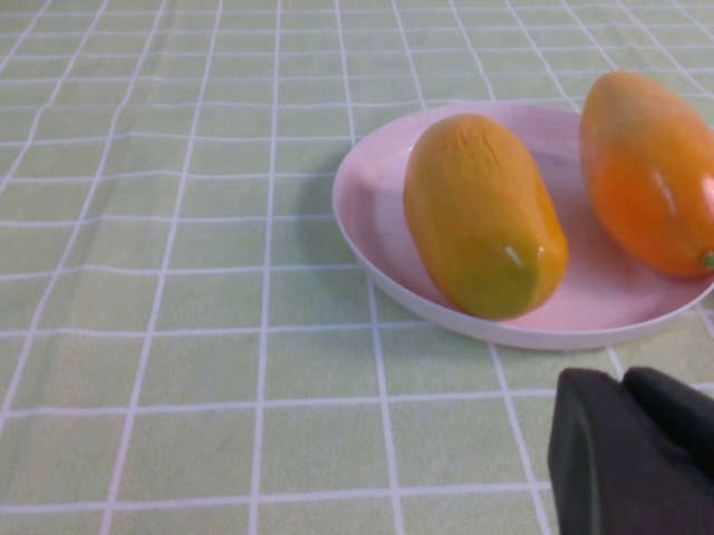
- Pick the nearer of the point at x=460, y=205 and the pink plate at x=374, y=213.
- the point at x=460, y=205
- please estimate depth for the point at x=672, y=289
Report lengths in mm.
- 295 mm
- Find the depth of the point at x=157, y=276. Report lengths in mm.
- 307 mm
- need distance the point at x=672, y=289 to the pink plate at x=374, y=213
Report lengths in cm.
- 14.0 cm
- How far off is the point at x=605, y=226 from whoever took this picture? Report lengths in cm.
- 30.8 cm
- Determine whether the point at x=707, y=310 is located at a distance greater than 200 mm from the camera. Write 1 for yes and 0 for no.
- 1
